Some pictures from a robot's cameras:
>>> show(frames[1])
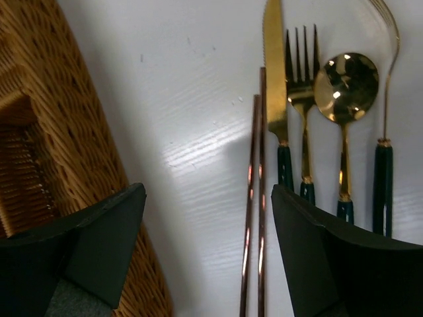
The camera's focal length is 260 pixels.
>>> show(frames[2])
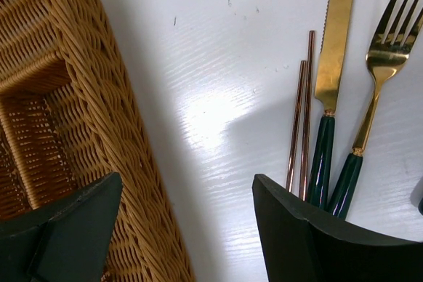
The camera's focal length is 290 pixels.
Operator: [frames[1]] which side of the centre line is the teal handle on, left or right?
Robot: Right
